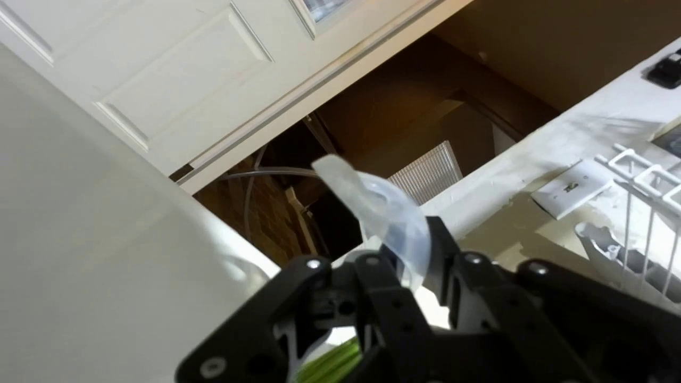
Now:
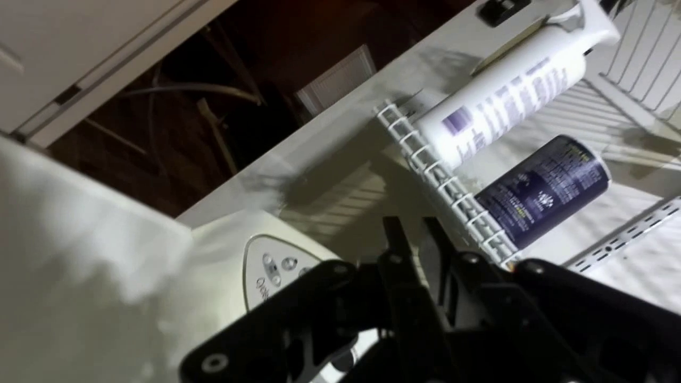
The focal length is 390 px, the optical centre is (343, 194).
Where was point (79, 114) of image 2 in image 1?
[188, 190]
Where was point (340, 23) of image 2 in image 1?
[428, 118]
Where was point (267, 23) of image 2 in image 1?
[357, 119]
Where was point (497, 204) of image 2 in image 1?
out of view
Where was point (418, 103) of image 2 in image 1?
[581, 176]
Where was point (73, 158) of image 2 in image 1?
hidden
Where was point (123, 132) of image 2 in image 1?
[220, 213]
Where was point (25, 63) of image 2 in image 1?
[152, 141]
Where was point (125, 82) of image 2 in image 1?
[233, 162]
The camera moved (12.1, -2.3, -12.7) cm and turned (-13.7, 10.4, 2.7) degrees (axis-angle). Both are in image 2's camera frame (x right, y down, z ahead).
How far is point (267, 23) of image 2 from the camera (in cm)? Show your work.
Same point in image 1: (357, 119)
Lens distortion: small
With the camera's turn undone = (357, 119) rotated by (13.7, -10.4, -2.7) degrees = (277, 15)
Parallax in x = 277 - 267 = 10 px
Pixels from centre = 277 - 343 = -66 px
Depth = (focal length × move right - pixels from centre × move ahead) / parallax = (390 × 12.1 - (-66) × (-12.7)) / 10 = (4719 - 838.2) / 10 = 3880.8 / 10 = 388.1 cm
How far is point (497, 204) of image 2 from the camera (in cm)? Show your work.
Same point in image 1: out of view, so can't triangulate
Depth by eye ≈ 47.1 cm
